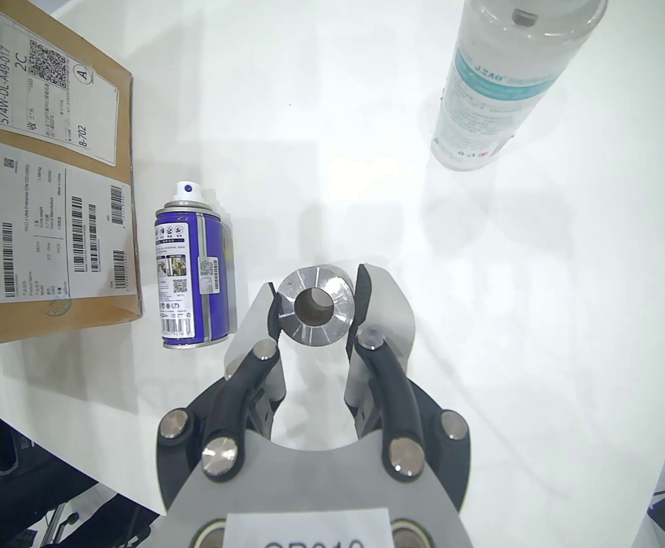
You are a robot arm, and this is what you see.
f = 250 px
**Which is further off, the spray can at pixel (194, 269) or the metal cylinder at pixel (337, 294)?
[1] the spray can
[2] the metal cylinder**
1

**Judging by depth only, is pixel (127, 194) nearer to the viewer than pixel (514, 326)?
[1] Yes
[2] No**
2

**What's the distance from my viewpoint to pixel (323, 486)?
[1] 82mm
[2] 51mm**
2

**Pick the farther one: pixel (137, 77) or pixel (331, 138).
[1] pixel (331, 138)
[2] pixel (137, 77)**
2

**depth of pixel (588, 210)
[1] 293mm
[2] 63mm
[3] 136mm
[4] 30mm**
3

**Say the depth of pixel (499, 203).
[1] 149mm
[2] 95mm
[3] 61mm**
1

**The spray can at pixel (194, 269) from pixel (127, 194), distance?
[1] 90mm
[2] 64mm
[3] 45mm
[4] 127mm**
4

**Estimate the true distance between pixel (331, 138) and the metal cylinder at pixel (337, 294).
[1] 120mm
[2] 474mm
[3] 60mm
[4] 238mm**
1

